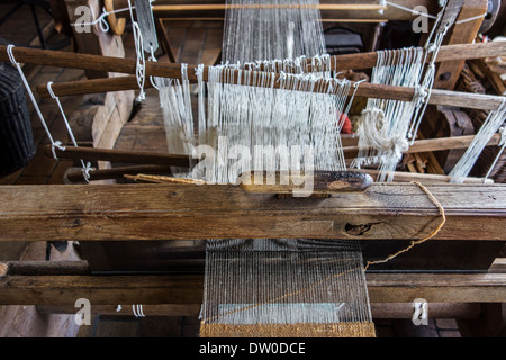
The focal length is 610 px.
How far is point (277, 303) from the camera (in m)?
0.952
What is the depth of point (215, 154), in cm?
120.8
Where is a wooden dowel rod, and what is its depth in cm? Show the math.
Position in the image: (196, 309)
Opposite edges: (37, 309), (479, 309)
Span in pixels = 479 - 37 = 442 px
True span: about 90.2 cm
Depth = focal length * true span / span in pixels = 610 * 90.2 / 442 = 124.5 cm
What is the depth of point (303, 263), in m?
0.976
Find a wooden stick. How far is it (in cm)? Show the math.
Position in the image: (361, 91)
Opposite edges: (37, 88), (499, 98)
Span in pixels = sqrt((499 - 37)^2 + (98 - 88)^2) = 462 px
True span: about 86.3 cm
Depth = focal length * true span / span in pixels = 610 * 86.3 / 462 = 113.9 cm
